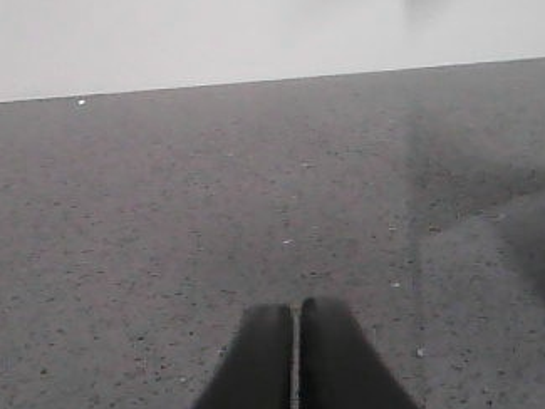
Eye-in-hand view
The direct distance between the surface at (468, 274) and the surface at (475, 29) works out to 34.5 cm.
For the surface at (233, 54) versus the surface at (502, 337), closer to the camera is the surface at (502, 337).
From the lens, the surface at (436, 158) is about 47.0 cm away.
